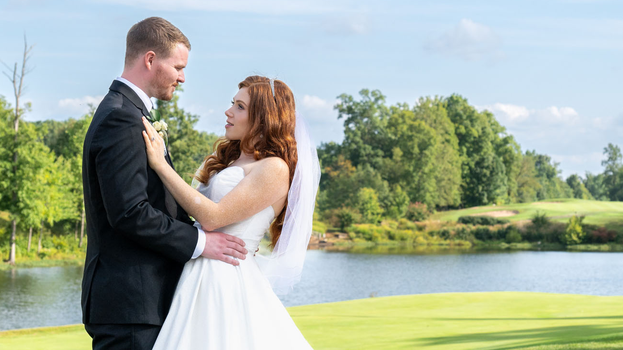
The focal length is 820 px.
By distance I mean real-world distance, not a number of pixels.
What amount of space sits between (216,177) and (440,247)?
74.7 m

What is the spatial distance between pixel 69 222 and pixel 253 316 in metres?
57.1

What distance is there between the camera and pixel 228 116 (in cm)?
427

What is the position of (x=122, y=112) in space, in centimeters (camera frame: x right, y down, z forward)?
(-87, -28, 382)

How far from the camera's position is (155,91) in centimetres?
403

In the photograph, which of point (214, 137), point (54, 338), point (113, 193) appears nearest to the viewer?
point (113, 193)

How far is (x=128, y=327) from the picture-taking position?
3907 mm

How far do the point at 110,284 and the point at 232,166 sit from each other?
0.85 metres

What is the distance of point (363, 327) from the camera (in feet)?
64.1

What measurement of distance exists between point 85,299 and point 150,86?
1.08 metres

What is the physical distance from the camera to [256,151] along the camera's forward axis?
4.20 meters

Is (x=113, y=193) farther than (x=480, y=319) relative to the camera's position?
No

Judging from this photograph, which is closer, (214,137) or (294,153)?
(294,153)

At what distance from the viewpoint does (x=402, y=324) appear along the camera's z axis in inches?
780

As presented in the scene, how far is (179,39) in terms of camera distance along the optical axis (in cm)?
405

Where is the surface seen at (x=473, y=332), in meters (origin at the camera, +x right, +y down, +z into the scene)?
(3.60, 3.51, 17.88)

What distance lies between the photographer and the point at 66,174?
2187 inches

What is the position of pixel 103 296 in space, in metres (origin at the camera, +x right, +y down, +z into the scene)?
(-0.98, 0.58, 3.87)

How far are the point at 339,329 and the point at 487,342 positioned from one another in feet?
13.6

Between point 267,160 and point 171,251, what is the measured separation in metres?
0.68

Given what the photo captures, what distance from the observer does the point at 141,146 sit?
386 centimetres

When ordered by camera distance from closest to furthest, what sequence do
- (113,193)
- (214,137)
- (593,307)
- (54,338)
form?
(113,193) < (54,338) < (593,307) < (214,137)

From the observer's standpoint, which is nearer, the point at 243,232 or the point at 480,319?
the point at 243,232
